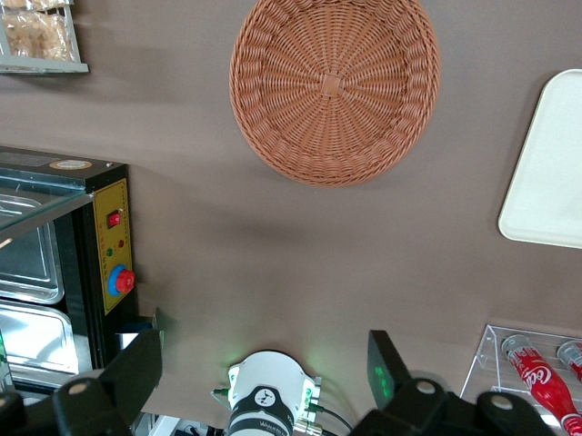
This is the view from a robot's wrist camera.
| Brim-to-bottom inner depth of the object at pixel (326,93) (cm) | 5 |
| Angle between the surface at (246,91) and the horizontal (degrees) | 62 |
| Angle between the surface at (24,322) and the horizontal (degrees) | 2 |
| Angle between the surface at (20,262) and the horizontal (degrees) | 3 |
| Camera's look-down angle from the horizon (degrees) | 68 |
